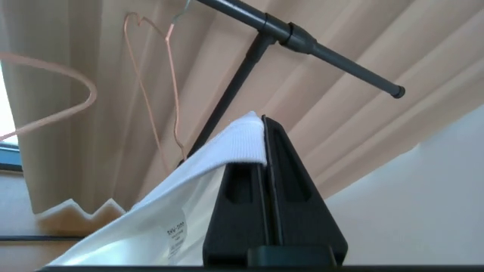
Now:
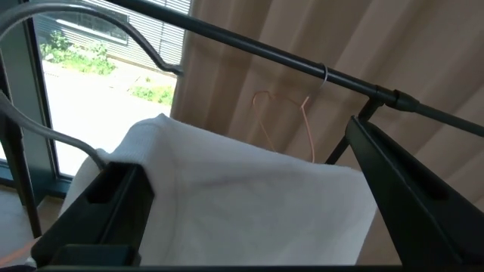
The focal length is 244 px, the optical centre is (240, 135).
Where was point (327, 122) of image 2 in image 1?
[226, 61]
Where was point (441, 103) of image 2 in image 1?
[345, 44]
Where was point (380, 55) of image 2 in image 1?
out of view
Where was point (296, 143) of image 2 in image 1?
[192, 85]
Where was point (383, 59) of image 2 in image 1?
out of view
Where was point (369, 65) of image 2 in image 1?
out of view
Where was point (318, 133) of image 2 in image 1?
[216, 73]
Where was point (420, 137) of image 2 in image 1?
[323, 80]
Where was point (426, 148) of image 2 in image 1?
[327, 92]
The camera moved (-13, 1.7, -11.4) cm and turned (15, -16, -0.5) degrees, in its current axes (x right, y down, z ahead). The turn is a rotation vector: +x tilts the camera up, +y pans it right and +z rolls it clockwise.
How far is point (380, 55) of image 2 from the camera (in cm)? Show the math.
Match in image 1: out of view, so can't triangulate
Depth by eye ≈ 65.8 cm
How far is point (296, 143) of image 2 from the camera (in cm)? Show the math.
Match in image 1: (192, 85)
Lens distortion: small
Without the rotation = (192, 85) rotated by (-15, 16, 0.5) degrees = (262, 150)
Parallax in x = 262 - 296 = -34 px
Pixels from centre = 262 - 240 = 22 px
Depth = (focal length · move right - pixels from centre · move ahead) / parallax = (244 · (-13) - 22 · (-11.4)) / (-34) = (-3172 - (-250.8)) / (-34) = -2921.2 / (-34) = 85.9 cm
